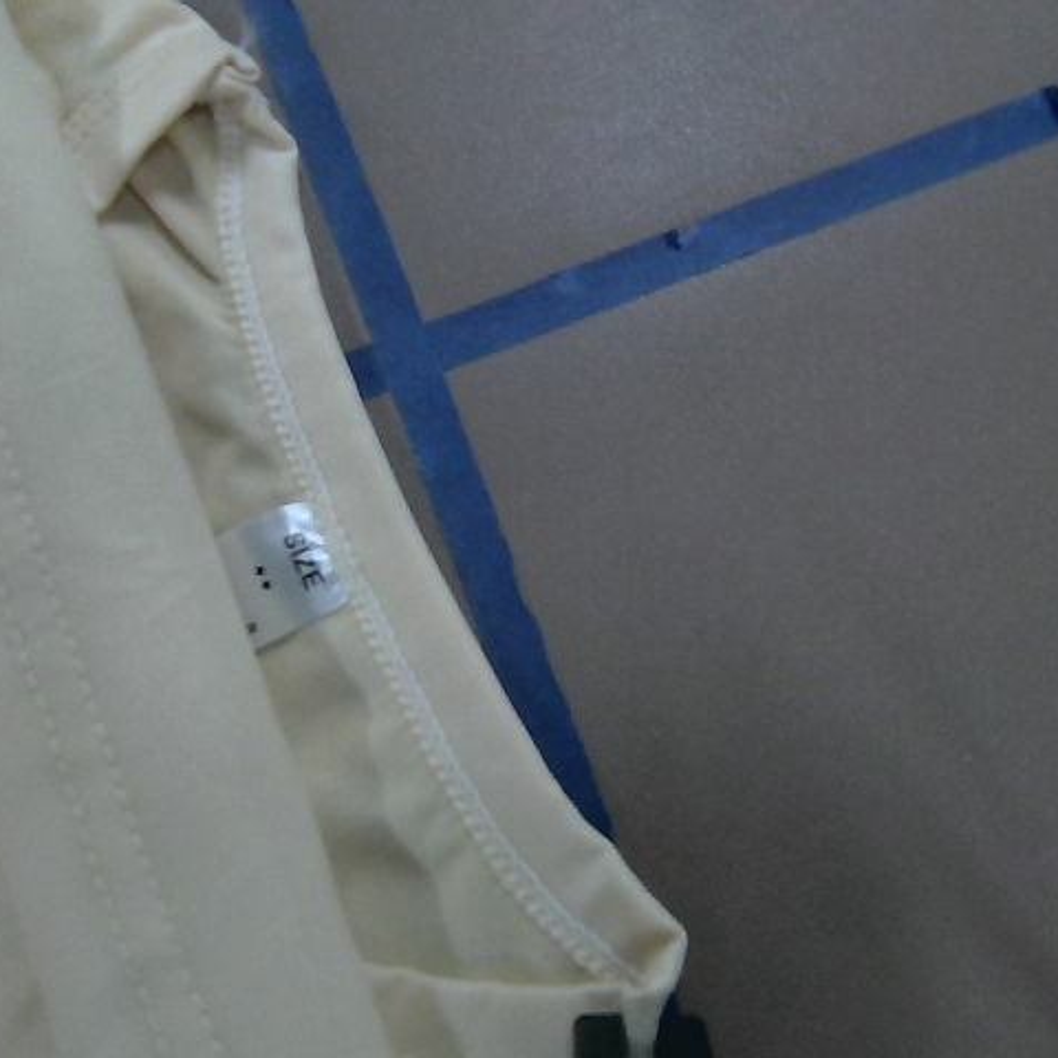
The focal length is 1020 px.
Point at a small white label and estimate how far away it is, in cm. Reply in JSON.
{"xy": [281, 574], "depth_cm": 17.1}
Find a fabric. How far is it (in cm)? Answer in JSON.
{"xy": [139, 836], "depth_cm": 14.5}
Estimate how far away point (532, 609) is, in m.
0.17
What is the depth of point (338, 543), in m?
0.17
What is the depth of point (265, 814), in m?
0.15
